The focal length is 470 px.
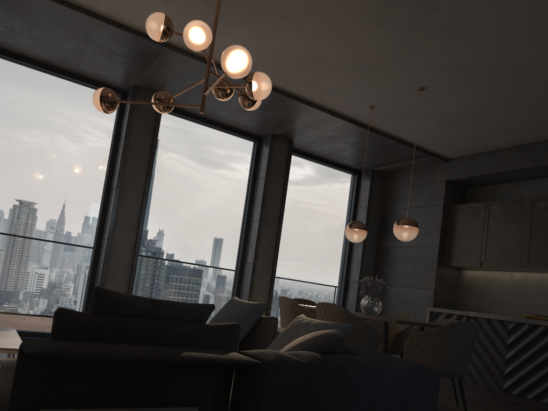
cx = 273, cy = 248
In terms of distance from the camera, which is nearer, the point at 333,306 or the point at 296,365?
the point at 296,365

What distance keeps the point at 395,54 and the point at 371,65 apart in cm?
30

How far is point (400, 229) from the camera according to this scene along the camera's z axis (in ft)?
14.7

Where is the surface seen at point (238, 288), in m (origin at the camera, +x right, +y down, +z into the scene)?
(-0.48, 0.55, 6.48)

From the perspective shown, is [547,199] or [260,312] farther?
[547,199]

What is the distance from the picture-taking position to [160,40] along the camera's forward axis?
10.7ft

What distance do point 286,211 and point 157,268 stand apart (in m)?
2.11

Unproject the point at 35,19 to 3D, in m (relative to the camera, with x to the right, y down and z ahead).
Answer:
(-2.16, -2.08, 4.28)

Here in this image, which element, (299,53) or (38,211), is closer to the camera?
(299,53)

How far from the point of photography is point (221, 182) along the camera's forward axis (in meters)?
6.39

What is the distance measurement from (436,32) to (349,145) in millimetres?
2803

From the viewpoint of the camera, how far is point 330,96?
5160 millimetres

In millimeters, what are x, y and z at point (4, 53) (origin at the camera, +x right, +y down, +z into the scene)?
(-2851, -2059, 4990)

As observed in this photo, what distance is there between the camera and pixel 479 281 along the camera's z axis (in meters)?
6.51

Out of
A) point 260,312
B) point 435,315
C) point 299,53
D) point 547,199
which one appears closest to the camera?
point 260,312

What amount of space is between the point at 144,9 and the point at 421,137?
365 centimetres

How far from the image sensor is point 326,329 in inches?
112

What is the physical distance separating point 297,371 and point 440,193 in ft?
17.6

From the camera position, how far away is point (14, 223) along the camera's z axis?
5068 millimetres

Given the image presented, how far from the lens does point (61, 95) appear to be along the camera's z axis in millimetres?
5325

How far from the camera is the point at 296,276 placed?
7.05 metres

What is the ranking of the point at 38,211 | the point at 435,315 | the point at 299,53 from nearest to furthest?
1. the point at 299,53
2. the point at 38,211
3. the point at 435,315

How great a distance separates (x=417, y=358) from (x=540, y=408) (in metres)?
2.20
